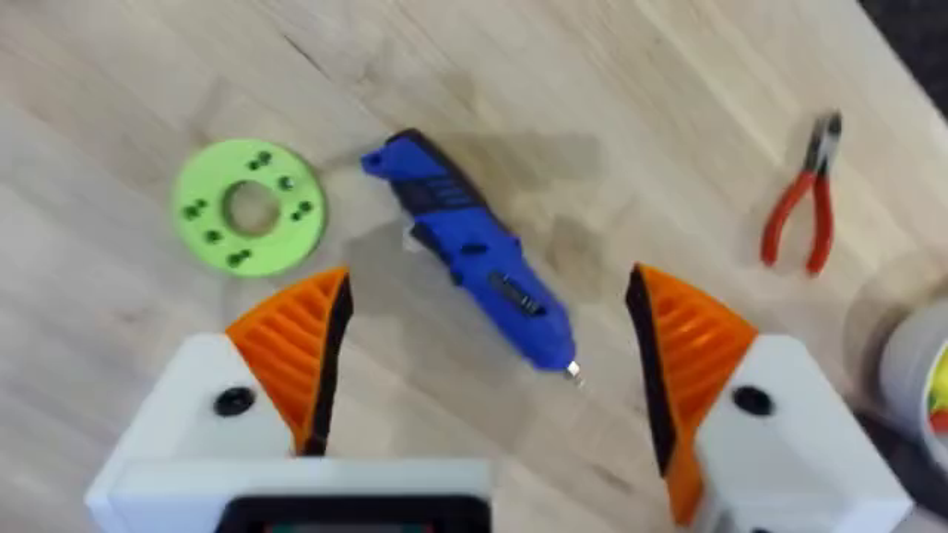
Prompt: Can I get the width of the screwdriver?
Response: approximately 0.051m

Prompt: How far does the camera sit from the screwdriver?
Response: approximately 0.361m

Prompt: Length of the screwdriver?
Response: approximately 0.206m

